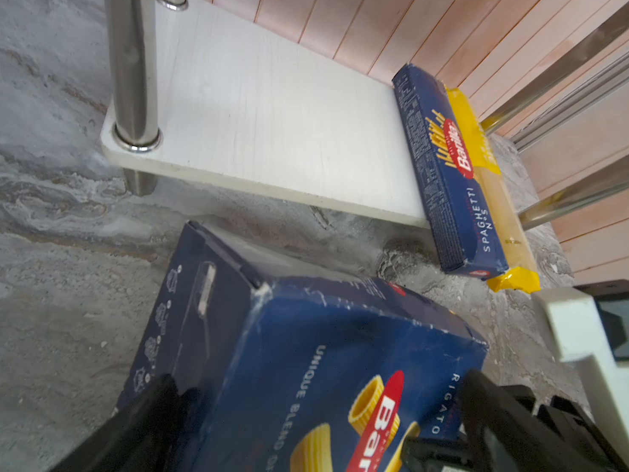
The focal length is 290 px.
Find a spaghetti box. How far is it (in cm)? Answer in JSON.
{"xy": [470, 250], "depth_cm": 27.7}
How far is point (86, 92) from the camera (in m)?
0.268
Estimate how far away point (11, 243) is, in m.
0.200
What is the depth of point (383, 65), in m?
0.551
